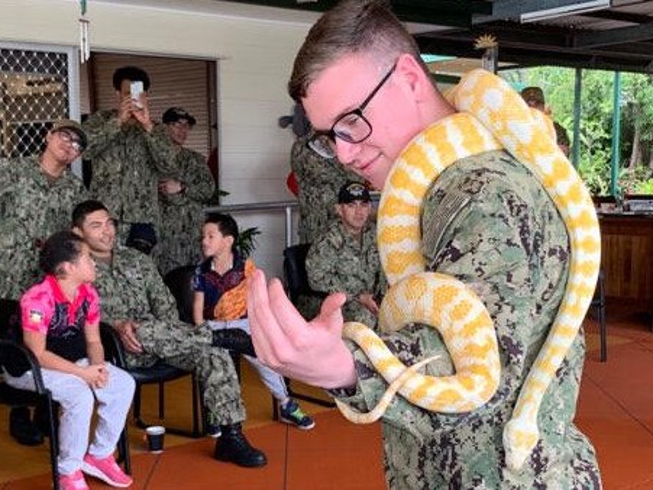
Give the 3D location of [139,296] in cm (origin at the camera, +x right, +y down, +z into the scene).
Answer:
(-102, 28, 466)

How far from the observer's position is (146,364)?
4494 millimetres

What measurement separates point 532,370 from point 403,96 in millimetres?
399

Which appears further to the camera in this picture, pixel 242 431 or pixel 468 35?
pixel 468 35

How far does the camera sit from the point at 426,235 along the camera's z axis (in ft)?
3.66

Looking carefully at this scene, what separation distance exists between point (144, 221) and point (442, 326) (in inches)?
209

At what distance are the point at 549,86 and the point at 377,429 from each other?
15631 mm

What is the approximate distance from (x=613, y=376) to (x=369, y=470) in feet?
8.63

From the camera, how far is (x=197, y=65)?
9423 millimetres

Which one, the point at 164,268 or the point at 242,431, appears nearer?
the point at 242,431

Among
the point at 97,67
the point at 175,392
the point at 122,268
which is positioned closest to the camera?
the point at 122,268

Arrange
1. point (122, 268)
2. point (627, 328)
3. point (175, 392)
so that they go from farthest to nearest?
point (627, 328) > point (175, 392) > point (122, 268)

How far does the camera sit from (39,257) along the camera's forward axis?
170 inches

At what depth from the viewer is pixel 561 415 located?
1.19 m

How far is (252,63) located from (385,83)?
22.5ft

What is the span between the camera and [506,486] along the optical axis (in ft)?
3.77

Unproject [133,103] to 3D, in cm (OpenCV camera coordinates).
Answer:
(-123, -90, 547)

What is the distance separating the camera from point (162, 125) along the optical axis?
6.23 m

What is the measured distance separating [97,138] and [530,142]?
4.94 meters

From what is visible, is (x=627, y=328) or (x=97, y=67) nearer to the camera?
(x=627, y=328)

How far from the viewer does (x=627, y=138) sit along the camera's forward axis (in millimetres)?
17625

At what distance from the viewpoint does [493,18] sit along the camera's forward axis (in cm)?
852

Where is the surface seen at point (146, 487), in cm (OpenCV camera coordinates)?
(-84, 114, 403)
